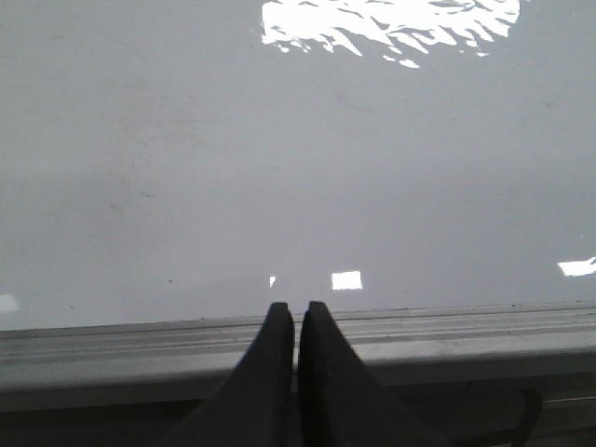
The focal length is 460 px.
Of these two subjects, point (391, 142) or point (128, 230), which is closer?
point (128, 230)

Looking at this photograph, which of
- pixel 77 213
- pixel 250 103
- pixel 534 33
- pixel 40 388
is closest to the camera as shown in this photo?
pixel 40 388

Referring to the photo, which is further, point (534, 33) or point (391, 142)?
point (534, 33)

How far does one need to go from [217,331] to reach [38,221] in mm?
80

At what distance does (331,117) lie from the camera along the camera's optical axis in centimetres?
20.3

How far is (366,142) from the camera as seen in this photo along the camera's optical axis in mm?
201

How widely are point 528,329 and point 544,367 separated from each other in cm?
1.8

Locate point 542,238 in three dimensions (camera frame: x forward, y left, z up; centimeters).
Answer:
(19.7, -10.3, -1.4)

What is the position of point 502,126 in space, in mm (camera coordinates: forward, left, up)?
(212, -94, 36)

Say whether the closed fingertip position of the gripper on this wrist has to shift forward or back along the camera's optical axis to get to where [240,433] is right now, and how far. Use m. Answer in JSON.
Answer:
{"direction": "back", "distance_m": 0.054}

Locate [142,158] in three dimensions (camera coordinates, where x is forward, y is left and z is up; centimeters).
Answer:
(19.0, 6.5, 1.9)

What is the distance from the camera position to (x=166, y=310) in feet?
0.556

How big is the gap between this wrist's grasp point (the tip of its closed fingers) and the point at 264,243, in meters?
0.067

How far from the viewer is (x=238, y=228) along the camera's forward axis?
0.595ft

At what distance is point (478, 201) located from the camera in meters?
0.196

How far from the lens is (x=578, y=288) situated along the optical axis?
190mm

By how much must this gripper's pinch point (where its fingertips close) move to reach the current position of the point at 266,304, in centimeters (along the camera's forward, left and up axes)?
(5.7, 1.2, -0.5)

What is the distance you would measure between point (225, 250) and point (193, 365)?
4.2cm

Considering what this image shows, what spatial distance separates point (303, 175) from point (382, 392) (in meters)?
0.124

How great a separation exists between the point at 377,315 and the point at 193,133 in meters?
0.106

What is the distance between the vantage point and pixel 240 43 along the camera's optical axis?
0.209 metres

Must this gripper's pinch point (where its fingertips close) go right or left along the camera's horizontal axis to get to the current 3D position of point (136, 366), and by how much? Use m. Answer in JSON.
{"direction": "left", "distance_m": 0.056}

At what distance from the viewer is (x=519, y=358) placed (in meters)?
0.181

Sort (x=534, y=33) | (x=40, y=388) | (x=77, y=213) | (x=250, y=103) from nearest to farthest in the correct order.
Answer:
(x=40, y=388) → (x=77, y=213) → (x=250, y=103) → (x=534, y=33)

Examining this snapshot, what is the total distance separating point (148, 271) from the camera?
17.2 cm

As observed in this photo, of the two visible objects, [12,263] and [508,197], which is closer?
[12,263]

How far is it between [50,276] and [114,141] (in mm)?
59
